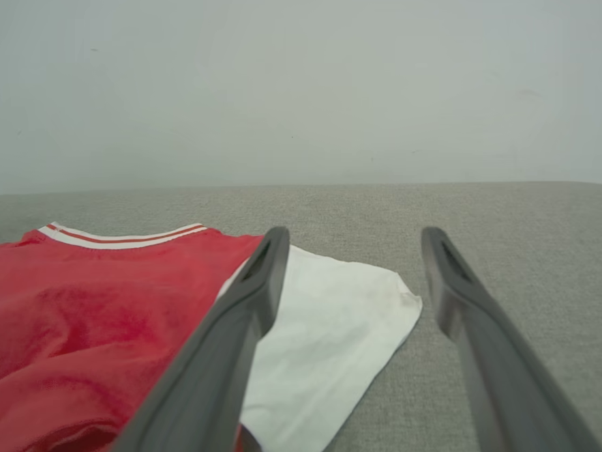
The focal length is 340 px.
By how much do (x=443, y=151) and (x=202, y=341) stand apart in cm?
51.9

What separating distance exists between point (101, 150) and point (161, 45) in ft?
0.735

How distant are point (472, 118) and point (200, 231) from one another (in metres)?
0.418

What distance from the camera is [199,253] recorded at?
274 millimetres

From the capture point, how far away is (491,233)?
0.887ft

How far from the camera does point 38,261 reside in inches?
11.95

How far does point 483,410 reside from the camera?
0.060 metres

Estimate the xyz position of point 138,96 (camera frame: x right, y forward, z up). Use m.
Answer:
(-0.254, 0.554, 0.203)

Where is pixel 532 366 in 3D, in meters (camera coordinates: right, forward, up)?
(0.044, 0.058, -0.027)

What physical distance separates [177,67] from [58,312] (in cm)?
45.1

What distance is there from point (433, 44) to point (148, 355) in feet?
1.577

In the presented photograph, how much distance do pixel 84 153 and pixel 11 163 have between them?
0.165 m

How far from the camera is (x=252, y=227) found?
0.319 m

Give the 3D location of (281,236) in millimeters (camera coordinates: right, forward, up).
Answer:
(-6, 103, -3)

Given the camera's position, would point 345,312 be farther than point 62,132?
No

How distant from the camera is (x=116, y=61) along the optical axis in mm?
531

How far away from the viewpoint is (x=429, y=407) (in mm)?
161

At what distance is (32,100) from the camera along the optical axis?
592 mm

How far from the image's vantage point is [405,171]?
1.756 ft

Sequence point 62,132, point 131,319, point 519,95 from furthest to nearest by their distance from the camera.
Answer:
point 62,132 → point 519,95 → point 131,319

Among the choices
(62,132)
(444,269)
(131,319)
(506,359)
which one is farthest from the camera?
(62,132)

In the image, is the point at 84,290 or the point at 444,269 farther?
the point at 84,290
